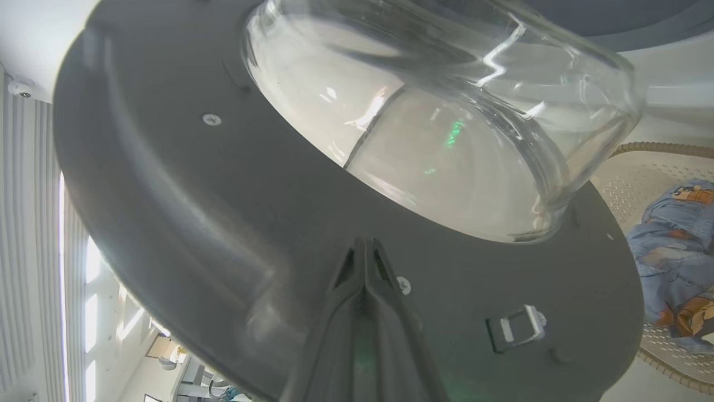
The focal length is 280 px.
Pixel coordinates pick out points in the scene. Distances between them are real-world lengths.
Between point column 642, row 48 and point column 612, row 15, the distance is 4.7 centimeters.
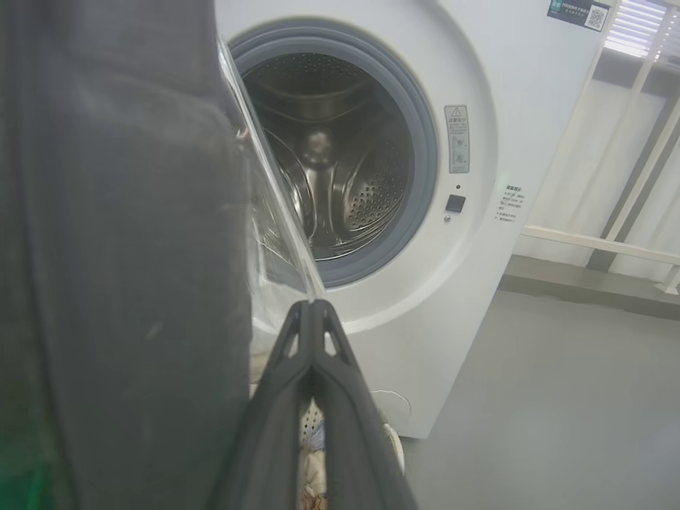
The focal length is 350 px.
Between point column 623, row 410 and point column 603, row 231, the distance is 82.5 centimeters.
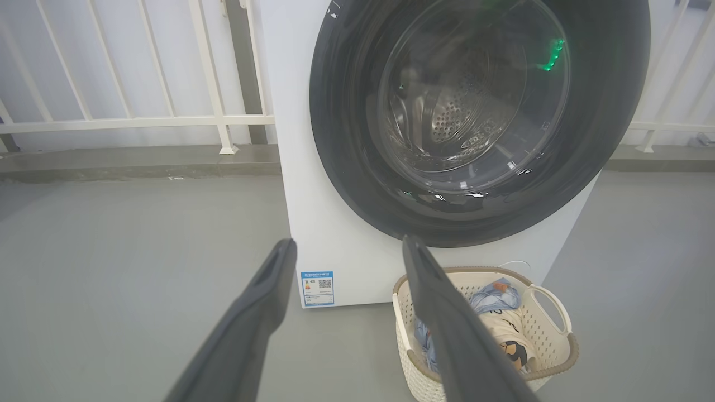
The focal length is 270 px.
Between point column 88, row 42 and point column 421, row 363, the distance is 149.6 centimeters.
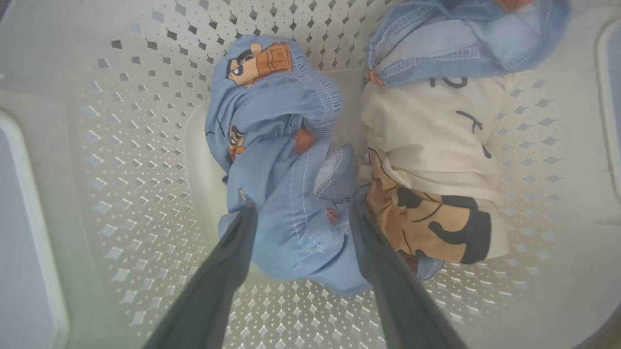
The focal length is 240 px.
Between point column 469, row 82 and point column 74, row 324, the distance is 23.4 centimeters.
